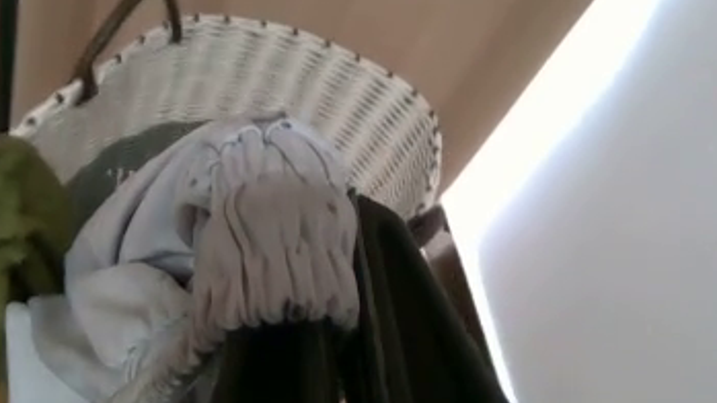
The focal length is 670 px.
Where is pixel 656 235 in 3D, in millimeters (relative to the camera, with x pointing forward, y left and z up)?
(863, -361, -44)

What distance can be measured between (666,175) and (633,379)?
0.832 feet

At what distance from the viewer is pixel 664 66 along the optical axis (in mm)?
889

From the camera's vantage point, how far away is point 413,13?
1.11 meters

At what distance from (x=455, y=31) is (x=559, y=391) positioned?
1.927ft

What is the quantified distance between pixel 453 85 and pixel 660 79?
37.3cm

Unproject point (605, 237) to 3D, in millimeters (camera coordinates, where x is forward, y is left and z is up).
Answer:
(933, -325, -50)

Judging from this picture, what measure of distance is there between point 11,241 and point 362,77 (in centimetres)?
48.4

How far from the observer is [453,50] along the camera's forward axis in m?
1.17

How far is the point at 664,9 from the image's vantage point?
898mm

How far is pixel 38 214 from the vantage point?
448 mm

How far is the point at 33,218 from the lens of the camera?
0.44 meters

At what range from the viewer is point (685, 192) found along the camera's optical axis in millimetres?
838

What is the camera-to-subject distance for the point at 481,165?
46.54 inches

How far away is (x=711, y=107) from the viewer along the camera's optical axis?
82.6 centimetres

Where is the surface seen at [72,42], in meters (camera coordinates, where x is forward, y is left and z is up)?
(0.976, 0.426, 0.238)
